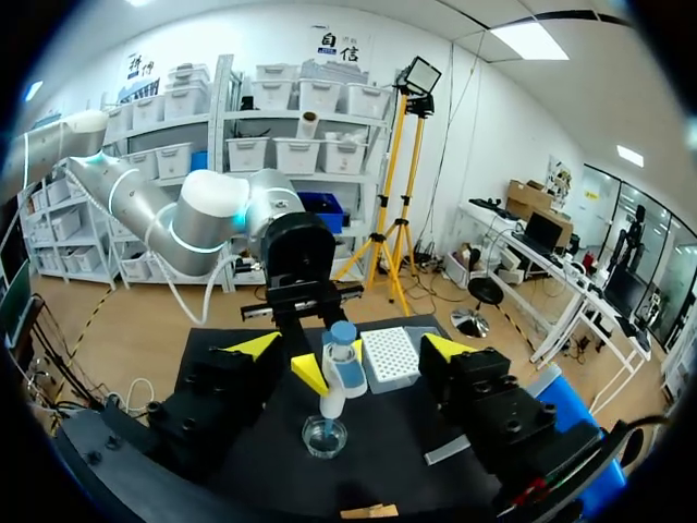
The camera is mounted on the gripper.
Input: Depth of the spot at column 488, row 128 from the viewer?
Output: Somewhere near 209 centimetres.
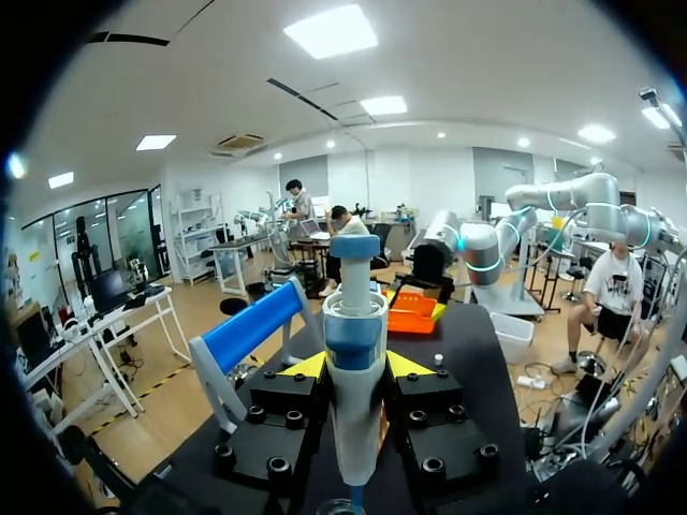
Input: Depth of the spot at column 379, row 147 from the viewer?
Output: Somewhere near 496 centimetres.
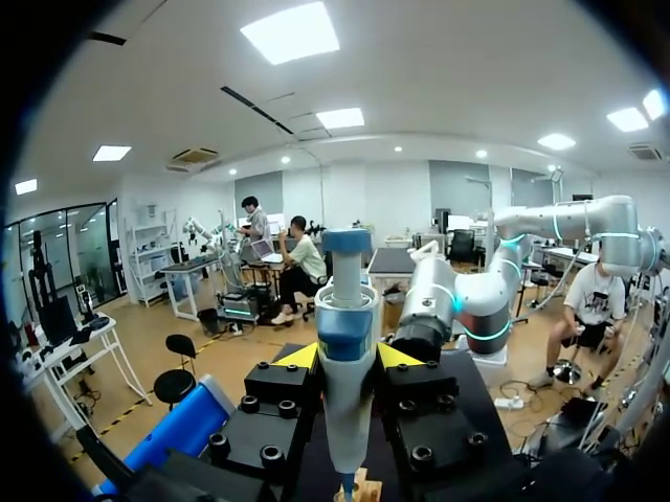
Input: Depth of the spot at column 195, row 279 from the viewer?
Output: Somewhere near 359 centimetres.
